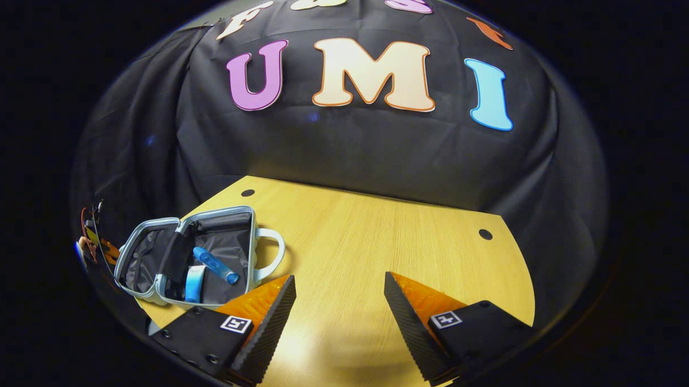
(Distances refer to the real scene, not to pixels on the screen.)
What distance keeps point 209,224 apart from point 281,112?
46.2 cm

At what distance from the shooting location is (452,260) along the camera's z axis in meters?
0.371

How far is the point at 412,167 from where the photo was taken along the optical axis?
0.547m

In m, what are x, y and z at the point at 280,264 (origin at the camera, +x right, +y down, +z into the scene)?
(-0.142, 0.179, 0.359)

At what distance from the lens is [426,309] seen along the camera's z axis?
78 millimetres

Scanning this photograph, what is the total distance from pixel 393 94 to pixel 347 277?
1.812 feet

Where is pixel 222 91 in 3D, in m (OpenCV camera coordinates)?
(-0.501, -0.496, 0.507)

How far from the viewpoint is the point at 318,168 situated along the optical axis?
627mm

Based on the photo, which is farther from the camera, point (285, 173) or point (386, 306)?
point (285, 173)

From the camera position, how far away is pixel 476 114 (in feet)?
1.308

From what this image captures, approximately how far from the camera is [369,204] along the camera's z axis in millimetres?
602

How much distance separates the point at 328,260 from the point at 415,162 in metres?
0.417

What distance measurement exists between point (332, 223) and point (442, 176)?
0.396 meters

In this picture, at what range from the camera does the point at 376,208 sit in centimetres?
58.2

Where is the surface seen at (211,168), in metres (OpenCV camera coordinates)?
(-0.679, -0.159, 0.740)

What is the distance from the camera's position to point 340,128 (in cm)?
53.1

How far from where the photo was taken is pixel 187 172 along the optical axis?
74.5cm

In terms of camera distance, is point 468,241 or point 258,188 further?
point 258,188

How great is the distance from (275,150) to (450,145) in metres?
0.600

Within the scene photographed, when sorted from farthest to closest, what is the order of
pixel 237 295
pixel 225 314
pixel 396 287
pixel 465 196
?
pixel 465 196 > pixel 237 295 > pixel 396 287 > pixel 225 314

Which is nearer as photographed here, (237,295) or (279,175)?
(237,295)

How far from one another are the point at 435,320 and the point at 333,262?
34.2 cm

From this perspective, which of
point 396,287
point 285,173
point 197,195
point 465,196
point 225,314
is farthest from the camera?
point 197,195
